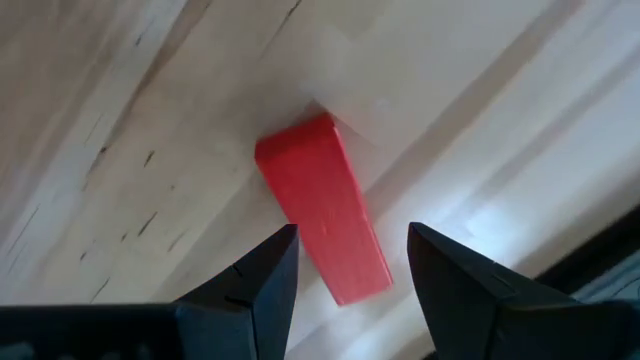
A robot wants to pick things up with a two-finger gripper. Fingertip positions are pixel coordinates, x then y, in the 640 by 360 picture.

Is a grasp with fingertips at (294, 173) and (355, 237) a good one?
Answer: No

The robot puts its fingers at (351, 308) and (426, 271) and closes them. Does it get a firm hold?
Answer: No

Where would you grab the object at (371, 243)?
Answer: [[278, 240], [388, 196]]

